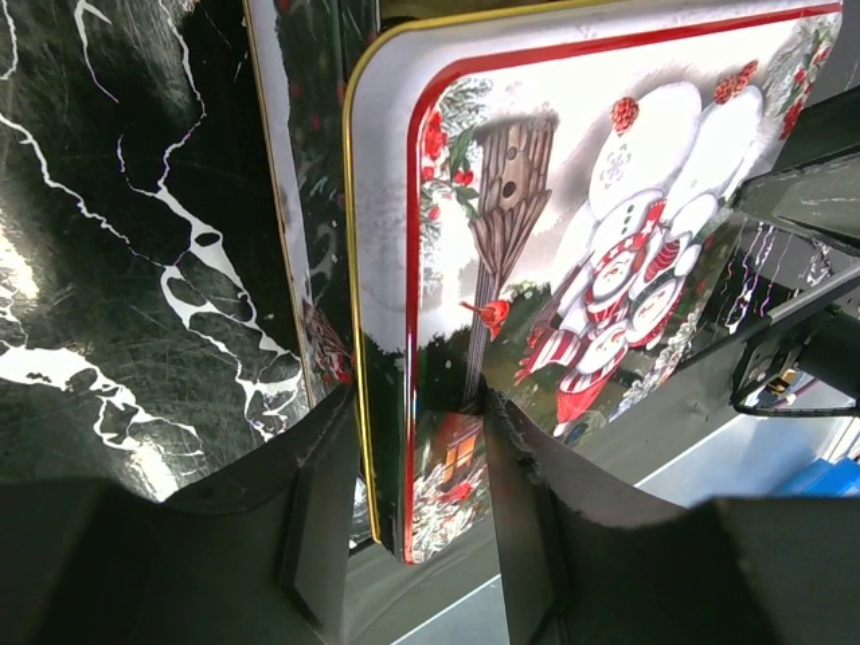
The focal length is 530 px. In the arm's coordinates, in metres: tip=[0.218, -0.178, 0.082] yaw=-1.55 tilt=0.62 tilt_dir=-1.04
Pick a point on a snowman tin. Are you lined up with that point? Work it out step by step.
Snowman tin: pixel (547, 155)
Going straight down, the gripper lands at: (425, 395)
Gap right in the picture: about 0.017 m
Gap up in the picture: about 0.070 m
Picture right, in the arm's axes = (cos(yaw), sin(yaw)) = (cos(-1.55), sin(-1.55)) = (0.021, -1.000)
Picture up, in the arm's axes = (-sin(yaw), cos(yaw)) = (1.000, 0.021)
Move = gap right * picture right + gap up * picture up = 0.017 * (0.021, -1.000) + 0.070 * (1.000, 0.021) = (0.070, -0.016) m
Goal = tip + move = (0.218, -0.178) + (0.070, -0.016) = (0.288, -0.194) m
Length of the move = sqrt(0.070^2 + (-0.016)^2) = 0.072 m
Lined up (within 0.02 m)? 0.072 >= 0.02, so no
